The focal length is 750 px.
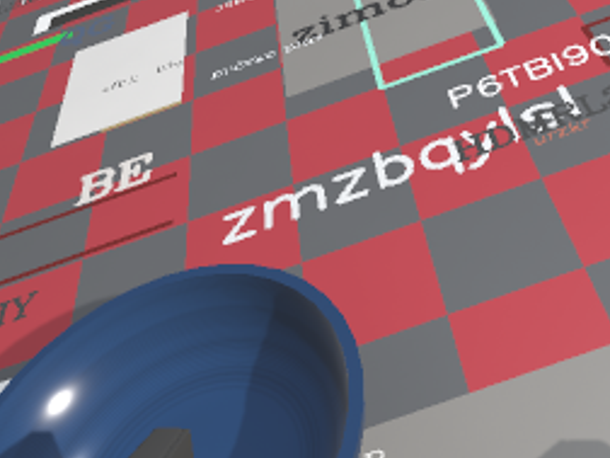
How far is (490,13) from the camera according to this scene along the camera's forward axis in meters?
0.26

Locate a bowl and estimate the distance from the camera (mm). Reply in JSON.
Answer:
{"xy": [248, 442], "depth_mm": 171}

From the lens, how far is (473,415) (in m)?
0.16

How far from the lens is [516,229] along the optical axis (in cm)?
18.7

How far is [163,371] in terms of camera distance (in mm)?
191

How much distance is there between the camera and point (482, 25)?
10.16 inches

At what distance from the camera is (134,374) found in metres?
0.19

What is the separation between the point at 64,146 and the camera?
0.31 m

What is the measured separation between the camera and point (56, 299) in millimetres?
242
